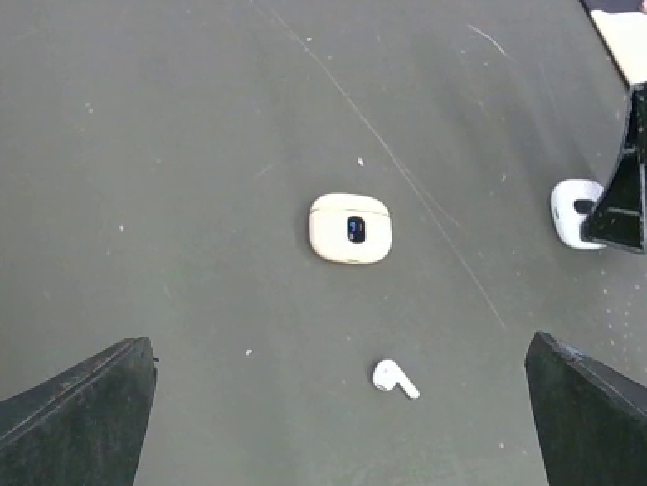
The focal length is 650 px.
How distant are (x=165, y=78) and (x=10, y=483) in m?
0.390

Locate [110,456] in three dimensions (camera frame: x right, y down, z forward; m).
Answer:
(-0.041, 0.041, 0.122)

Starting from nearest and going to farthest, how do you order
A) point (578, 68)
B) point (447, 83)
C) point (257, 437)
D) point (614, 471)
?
1. point (614, 471)
2. point (257, 437)
3. point (447, 83)
4. point (578, 68)

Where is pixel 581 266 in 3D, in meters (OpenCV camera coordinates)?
(0.190, 0.017, 0.474)

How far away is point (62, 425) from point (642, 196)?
0.361 metres

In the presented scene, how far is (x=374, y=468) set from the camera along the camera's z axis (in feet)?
1.221

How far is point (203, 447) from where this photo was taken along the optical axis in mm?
352

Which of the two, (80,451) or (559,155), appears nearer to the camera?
(80,451)

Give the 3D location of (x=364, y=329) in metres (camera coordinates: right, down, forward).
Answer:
(0.026, 0.055, 0.407)

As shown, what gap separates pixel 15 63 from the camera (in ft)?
1.371

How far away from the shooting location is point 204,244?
0.401 m

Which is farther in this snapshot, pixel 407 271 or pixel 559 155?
pixel 559 155

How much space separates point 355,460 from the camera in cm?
37.2

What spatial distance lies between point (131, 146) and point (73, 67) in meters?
0.069

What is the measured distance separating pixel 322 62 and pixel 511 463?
0.309 meters

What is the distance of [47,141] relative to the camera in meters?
0.402

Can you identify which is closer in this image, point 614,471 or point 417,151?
point 614,471

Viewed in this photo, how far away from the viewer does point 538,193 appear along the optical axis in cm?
49.2

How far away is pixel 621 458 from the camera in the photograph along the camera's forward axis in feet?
0.315

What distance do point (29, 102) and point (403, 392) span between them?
29.5 centimetres

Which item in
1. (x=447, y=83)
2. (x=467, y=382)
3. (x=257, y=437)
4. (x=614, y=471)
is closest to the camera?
(x=614, y=471)

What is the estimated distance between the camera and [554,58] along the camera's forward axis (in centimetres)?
55.7

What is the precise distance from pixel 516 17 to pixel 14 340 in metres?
0.470
